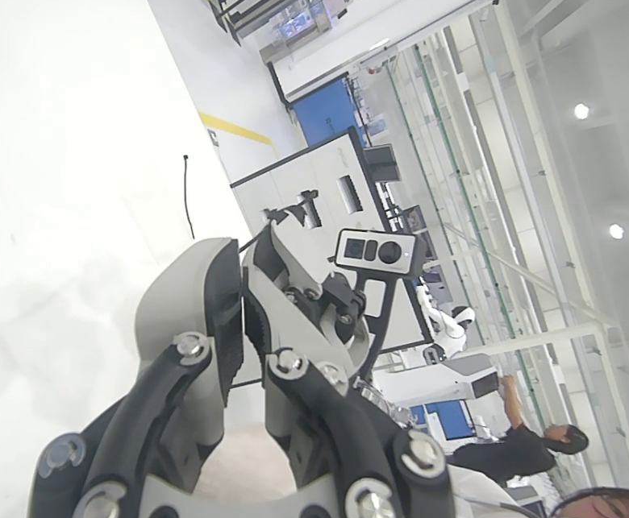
Which is at a greater distance from the camera, the spot at (x=215, y=224) or the spot at (x=214, y=109)? The spot at (x=214, y=109).
Which is at a greater distance from the camera, the spot at (x=139, y=285) or the spot at (x=224, y=81)? The spot at (x=224, y=81).
Which is at a greater distance from the camera, the spot at (x=596, y=291) or the spot at (x=297, y=408)? The spot at (x=596, y=291).
Give the depth of the spot at (x=246, y=162) relative to the camera. (in meters) Round it. Around 2.0 meters.
